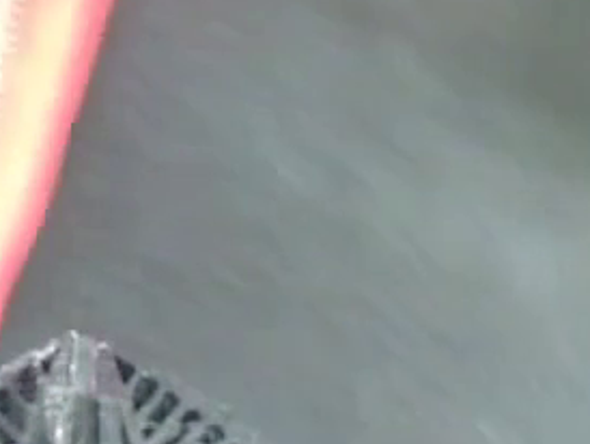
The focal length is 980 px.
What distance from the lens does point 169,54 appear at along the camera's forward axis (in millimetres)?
198

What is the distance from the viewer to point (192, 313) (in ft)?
0.64

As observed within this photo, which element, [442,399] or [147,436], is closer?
[147,436]

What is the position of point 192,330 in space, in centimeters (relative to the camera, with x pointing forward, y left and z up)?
(19.6, 2.0, -2.2)

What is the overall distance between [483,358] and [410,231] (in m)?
0.03

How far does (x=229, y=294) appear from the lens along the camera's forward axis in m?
0.20

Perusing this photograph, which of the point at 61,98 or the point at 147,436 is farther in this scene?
the point at 61,98

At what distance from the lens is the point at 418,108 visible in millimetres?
211

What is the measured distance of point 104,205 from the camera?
193 millimetres

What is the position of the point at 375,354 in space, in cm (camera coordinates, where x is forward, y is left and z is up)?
(20.5, -1.6, -2.7)

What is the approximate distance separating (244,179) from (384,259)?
0.03m

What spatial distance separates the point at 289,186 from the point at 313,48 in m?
0.03

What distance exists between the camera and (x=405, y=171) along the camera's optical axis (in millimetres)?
209

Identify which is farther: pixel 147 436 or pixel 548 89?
pixel 548 89

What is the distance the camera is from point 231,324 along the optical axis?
19.8cm

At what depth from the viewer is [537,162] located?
21.7 centimetres

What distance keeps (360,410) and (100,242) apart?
6.3 cm

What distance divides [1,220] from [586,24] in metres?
0.13

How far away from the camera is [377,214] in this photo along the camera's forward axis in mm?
207

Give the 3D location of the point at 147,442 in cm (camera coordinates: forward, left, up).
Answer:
(10.1, 1.5, -2.3)

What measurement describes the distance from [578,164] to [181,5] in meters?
0.09
